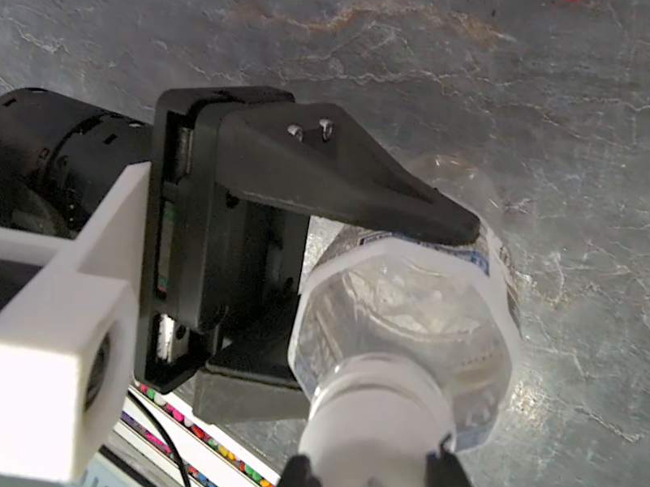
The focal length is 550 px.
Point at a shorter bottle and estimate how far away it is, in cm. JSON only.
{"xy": [445, 333], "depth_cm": 14.2}
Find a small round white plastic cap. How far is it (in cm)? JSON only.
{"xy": [380, 418], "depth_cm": 10.2}
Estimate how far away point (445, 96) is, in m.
0.30
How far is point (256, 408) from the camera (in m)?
0.19
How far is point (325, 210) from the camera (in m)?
0.17
